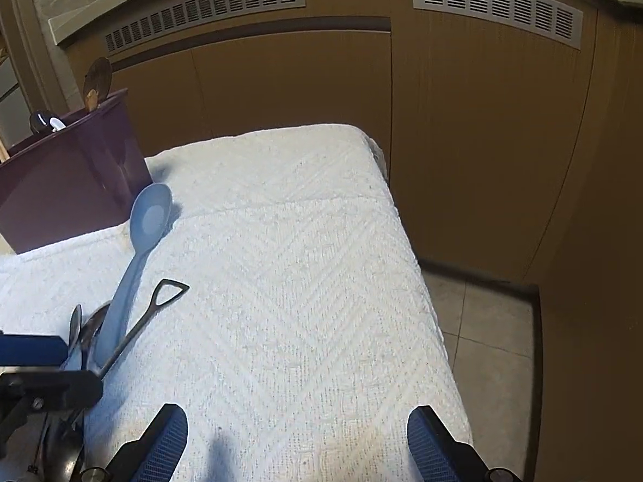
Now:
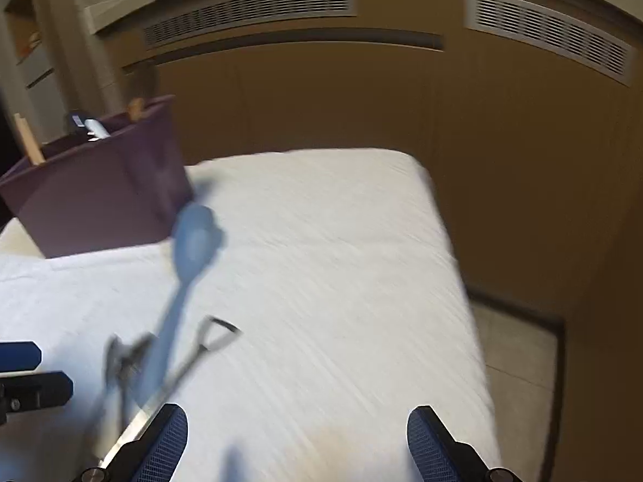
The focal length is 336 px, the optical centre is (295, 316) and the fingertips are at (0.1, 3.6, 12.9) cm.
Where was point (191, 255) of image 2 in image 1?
[146, 229]
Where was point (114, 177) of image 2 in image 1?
[77, 170]
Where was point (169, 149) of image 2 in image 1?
[128, 145]
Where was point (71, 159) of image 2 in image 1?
[35, 152]
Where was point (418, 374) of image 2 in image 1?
[362, 310]
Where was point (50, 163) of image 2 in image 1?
[17, 158]
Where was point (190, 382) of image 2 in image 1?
[143, 337]
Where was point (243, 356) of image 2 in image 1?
[192, 308]
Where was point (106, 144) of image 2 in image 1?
[66, 135]
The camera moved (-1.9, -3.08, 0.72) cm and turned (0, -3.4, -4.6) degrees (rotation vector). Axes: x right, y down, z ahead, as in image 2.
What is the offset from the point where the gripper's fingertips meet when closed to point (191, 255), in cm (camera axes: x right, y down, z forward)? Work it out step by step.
In image 1: (146, 229)
Lens distortion: too large to triangulate
Depth ≈ 22.7 cm
Right of the camera ≈ -7.3 cm
Down from the camera ≈ -4.4 cm
Offset = (right, down, depth) − fingertips = (-7.3, -4.4, 22.7) − (0.1, 3.6, 12.9) = (-7.4, -8.0, 9.8) cm
Between the fingers? no
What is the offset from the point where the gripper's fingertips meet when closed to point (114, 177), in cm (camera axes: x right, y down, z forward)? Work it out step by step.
In image 1: (77, 170)
Lens distortion: too large to triangulate
Depth ≈ 20.1 cm
Right of the camera ≈ -13.0 cm
Down from the camera ≈ -10.1 cm
Offset = (right, down, depth) − fingertips = (-13.0, -10.1, 20.1) − (0.1, 3.6, 12.9) = (-13.1, -13.7, 7.2) cm
Between the fingers? no
